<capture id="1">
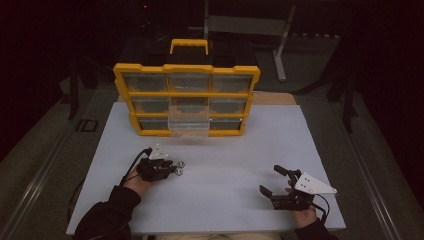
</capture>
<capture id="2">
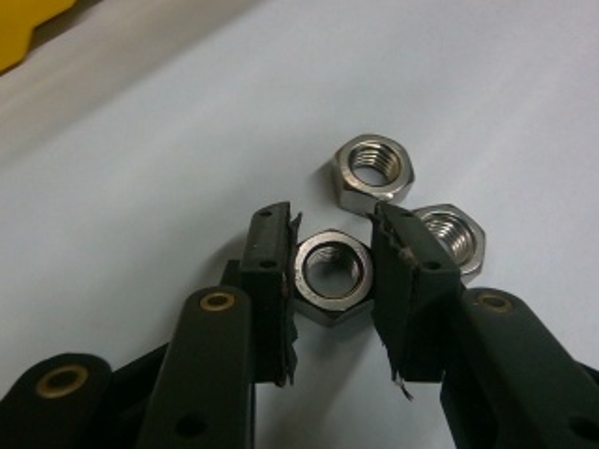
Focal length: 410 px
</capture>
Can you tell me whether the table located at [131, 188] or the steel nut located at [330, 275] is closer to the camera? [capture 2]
The steel nut
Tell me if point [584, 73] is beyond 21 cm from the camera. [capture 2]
Nope
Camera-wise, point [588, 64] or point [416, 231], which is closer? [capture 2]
Point [416, 231]
